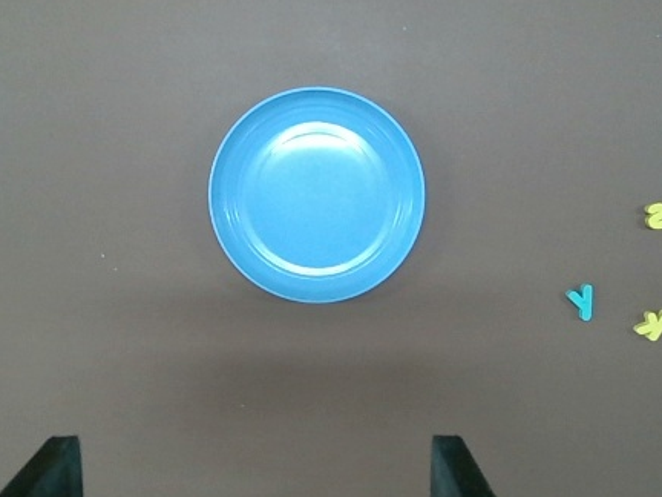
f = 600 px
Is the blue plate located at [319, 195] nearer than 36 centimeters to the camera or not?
No
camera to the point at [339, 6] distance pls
About 54.3 centimeters
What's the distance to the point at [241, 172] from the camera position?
About 54.9 centimeters
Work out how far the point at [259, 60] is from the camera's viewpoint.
About 54.7 centimeters
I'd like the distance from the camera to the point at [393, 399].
About 59.6 centimeters
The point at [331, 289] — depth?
About 55.9 centimeters
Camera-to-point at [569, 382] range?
About 59.8 centimeters
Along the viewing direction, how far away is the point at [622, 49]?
About 55.6 centimeters
